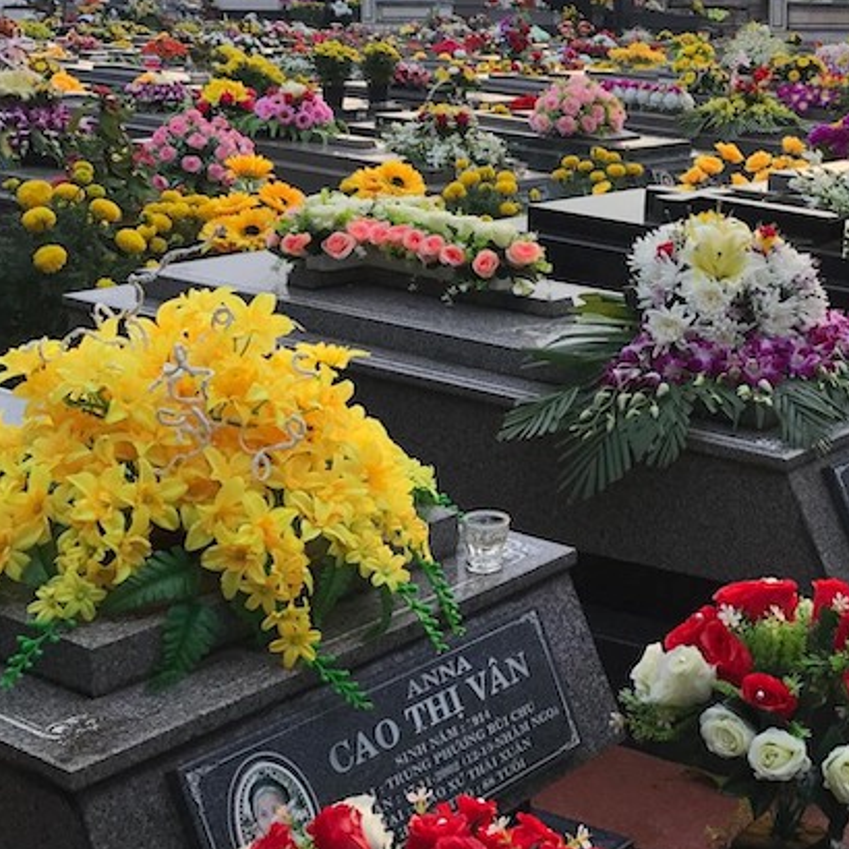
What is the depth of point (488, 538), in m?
3.84
